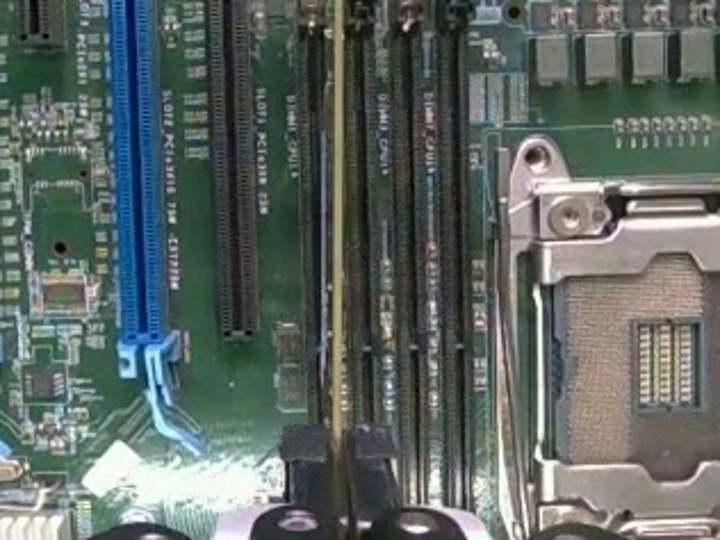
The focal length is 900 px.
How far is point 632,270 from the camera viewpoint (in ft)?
0.66

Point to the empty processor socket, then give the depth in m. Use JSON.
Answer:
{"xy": [673, 361], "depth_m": 0.209}

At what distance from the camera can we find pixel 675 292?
0.676ft

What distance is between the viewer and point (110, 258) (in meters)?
0.20

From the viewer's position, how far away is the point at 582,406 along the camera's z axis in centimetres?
20.8

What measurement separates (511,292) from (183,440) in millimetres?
78

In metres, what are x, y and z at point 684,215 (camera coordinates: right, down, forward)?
(0.071, -0.012, 0.202)

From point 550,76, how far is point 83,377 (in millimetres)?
123

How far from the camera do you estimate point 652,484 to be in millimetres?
210

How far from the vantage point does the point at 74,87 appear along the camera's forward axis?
0.19 metres

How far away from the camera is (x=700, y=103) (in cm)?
20.2

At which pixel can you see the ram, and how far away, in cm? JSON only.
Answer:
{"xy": [338, 215], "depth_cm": 19.1}

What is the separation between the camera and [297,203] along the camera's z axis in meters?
0.20

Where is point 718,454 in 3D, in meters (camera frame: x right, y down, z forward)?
(0.080, 0.041, 0.212)

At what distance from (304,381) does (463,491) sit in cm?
4.4

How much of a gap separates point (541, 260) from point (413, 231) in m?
0.03
